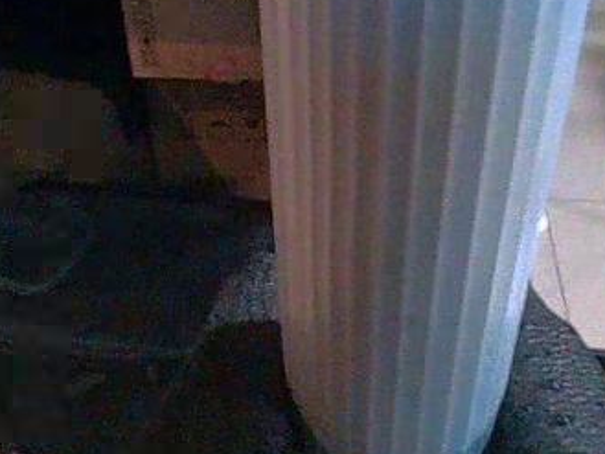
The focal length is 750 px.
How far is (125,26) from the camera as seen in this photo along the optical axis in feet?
3.491

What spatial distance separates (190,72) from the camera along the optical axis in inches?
42.82

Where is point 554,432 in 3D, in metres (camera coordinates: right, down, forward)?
(0.022, 0.018, 0.065)

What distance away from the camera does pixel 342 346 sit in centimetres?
6.0

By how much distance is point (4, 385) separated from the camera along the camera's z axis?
3.205ft

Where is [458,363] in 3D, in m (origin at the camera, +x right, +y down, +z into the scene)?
(0.012, 0.011, 0.059)

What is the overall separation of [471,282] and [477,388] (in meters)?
0.011

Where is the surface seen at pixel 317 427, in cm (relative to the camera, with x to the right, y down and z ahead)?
(0.1, 1.8, 6.8)

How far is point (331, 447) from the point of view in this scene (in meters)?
0.068

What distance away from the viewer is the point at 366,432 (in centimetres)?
6.4

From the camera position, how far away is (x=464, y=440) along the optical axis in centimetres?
6.5

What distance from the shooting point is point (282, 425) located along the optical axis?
0.226ft

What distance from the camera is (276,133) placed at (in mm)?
58
